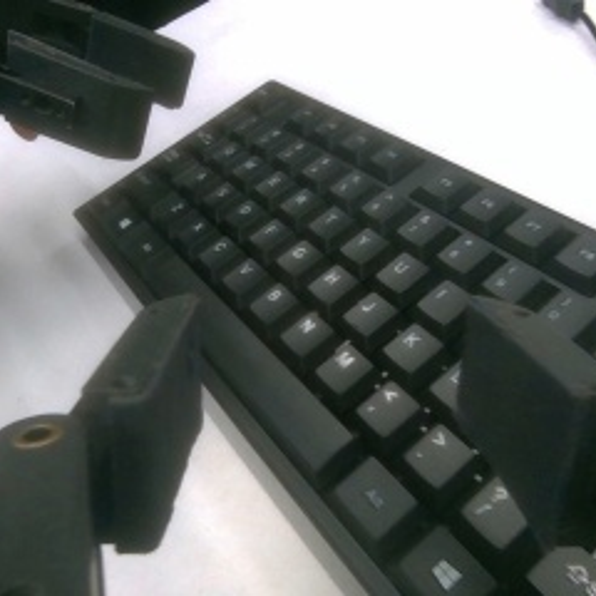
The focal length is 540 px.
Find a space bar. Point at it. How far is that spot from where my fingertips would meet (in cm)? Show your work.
Where the fingertips would meet: pixel (325, 329), depth ≈ 11.2 cm
Space bar: pixel (311, 435), depth ≈ 15.4 cm
Forward = object depth − fingertip depth = 15.4 − 11.2 = 4.2 cm
Right of the fingertips ≈ 0.0 cm
Down from the fingertips ≈ 3.3 cm
Distance = √(forward² + right² + down²) = √(4.2² + 0.0² + 3.3²) = 5.3 cm
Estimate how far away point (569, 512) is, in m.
0.072
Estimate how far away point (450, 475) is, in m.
0.135
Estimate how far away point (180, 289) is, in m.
0.207
